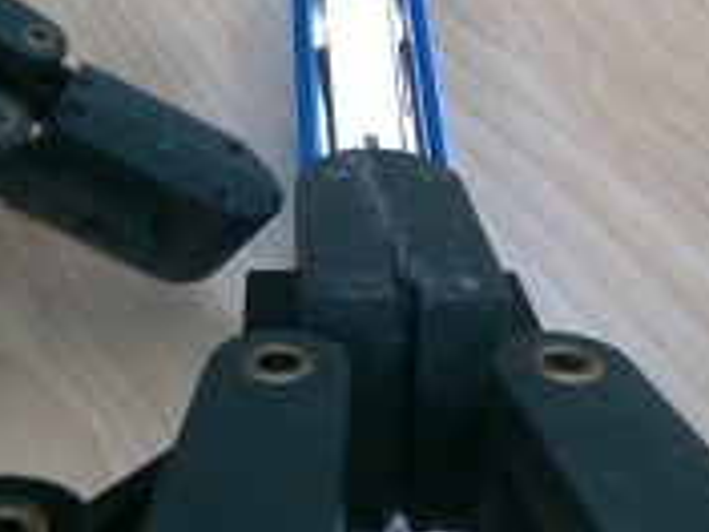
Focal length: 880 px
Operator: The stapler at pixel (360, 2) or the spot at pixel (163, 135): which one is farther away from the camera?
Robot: the stapler at pixel (360, 2)
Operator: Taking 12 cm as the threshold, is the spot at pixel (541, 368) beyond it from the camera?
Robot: no
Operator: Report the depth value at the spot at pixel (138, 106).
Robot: 14 cm
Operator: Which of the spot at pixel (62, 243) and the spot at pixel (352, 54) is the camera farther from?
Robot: the spot at pixel (62, 243)
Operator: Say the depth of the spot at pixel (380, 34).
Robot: 15 cm
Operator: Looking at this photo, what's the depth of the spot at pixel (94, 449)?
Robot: 16 cm
